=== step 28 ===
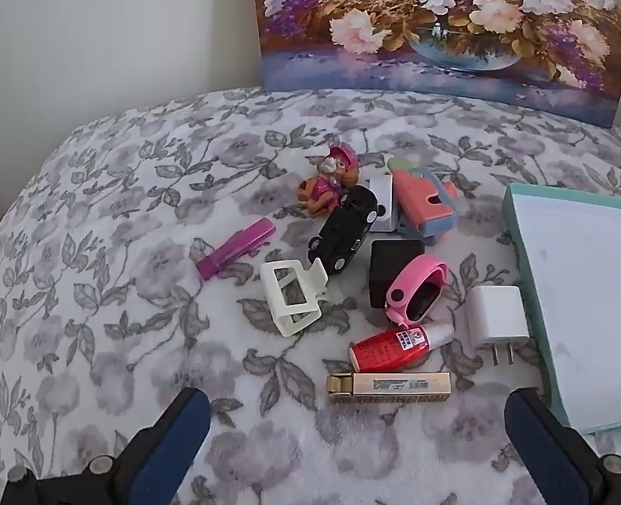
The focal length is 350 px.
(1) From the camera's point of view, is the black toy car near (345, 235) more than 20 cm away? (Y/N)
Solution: Y
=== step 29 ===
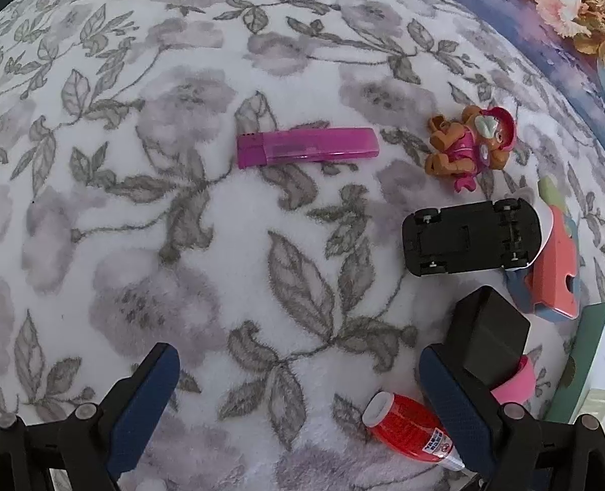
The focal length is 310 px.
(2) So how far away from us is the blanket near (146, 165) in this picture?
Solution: 15.8 cm
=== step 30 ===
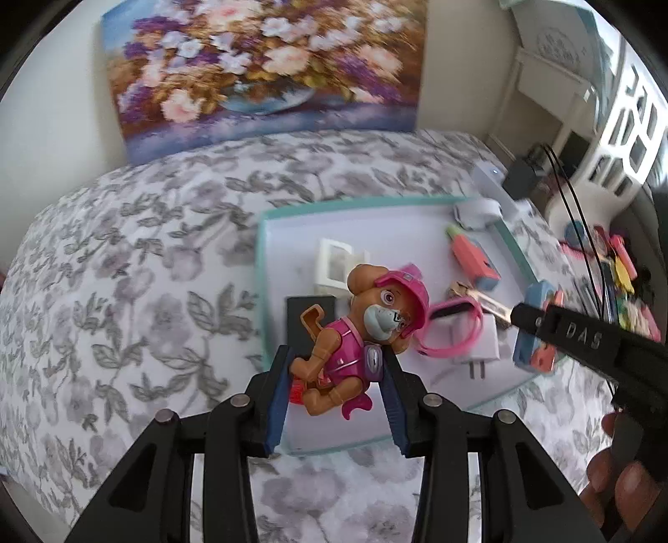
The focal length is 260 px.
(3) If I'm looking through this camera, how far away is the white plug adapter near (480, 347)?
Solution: 19.1 cm
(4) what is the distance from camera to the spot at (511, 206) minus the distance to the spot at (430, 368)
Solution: 9.8 cm
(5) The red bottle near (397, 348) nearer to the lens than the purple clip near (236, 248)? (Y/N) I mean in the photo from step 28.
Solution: Y
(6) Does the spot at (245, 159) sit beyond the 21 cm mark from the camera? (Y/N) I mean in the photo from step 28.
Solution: Y
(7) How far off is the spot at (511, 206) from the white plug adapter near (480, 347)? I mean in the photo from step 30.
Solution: 25.6 cm
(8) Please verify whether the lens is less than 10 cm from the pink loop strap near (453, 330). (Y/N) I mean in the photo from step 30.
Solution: N
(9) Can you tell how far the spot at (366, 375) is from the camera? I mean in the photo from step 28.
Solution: 21.0 cm
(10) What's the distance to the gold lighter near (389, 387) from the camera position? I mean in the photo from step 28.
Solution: 20.3 cm
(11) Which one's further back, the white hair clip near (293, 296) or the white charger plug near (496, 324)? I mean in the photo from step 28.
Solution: the white hair clip
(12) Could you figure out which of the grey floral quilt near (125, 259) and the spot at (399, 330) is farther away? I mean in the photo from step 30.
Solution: the grey floral quilt near (125, 259)
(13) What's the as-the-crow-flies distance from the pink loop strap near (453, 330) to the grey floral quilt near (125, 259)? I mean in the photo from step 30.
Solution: 40.1 cm
